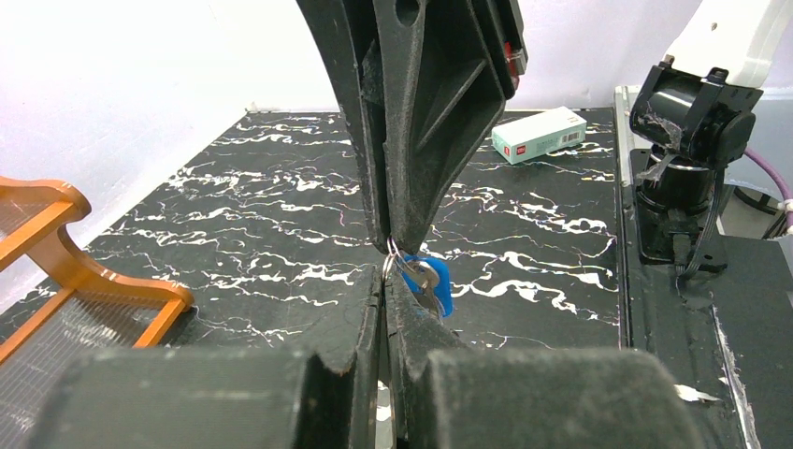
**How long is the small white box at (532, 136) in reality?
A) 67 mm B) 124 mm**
B

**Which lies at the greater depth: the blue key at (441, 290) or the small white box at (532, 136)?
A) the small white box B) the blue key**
A

